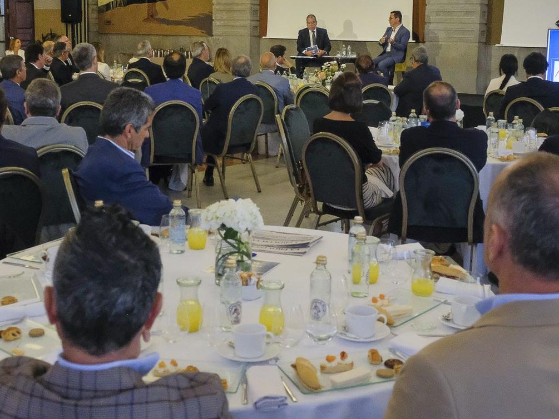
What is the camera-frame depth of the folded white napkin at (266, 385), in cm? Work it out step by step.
Edge pixels: (267, 365), (267, 410)
Physical size parallel to the image plane: about 11.2 cm
Size in pixels = 410 - 365 = 45 px
Focal length: about 780 px
Depth = focal length * physical size / size in pixels = 780 * 11.2 / 45 = 194.1 cm
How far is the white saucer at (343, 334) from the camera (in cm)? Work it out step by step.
Edge pixels: (337, 336), (390, 328)
Physical size parallel to the image plane: about 15.5 cm
Size in pixels = sqrt((390 - 337)^2 + (336 - 328)^2) = 54 px
Depth = focal length * physical size / size in pixels = 780 * 15.5 / 54 = 223.9 cm
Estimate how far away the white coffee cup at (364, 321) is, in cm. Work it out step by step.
Edge pixels: (361, 304), (361, 338)
Physical size parallel to the image plane: about 10.0 cm
Size in pixels = 338 - 304 = 34 px
Depth = focal length * physical size / size in pixels = 780 * 10.0 / 34 = 229.4 cm
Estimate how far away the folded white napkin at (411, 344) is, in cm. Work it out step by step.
Edge pixels: (389, 347), (433, 340)
Physical size parallel to the image plane: about 12.7 cm
Size in pixels = sqrt((433 - 389)^2 + (347 - 340)^2) = 45 px
Depth = focal length * physical size / size in pixels = 780 * 12.7 / 45 = 220.1 cm
